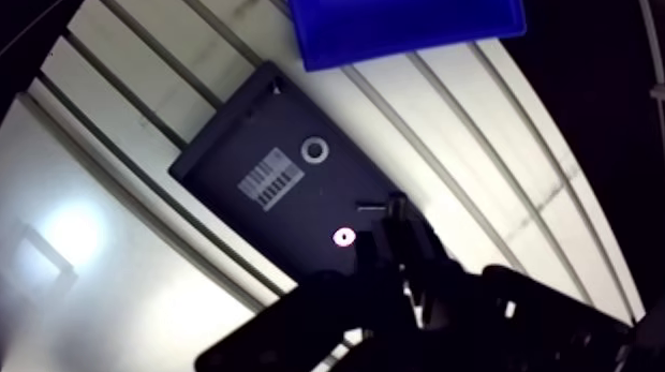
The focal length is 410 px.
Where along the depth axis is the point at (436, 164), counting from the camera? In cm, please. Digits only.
38.4
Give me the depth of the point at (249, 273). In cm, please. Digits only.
40.2
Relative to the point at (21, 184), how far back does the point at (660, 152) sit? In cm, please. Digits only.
112.2
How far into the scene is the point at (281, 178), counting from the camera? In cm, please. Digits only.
36.2
